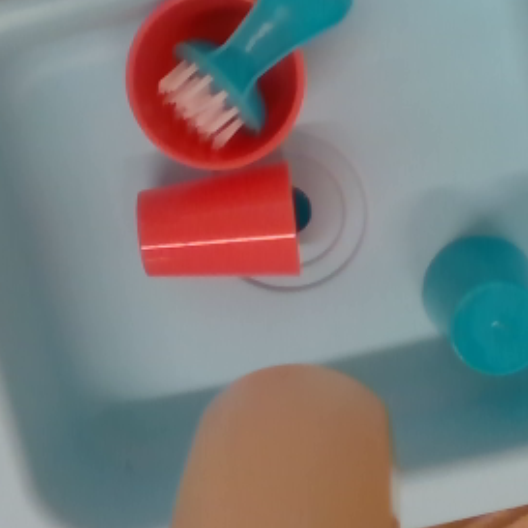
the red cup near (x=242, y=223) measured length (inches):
2.1
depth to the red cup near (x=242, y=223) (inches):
15.4
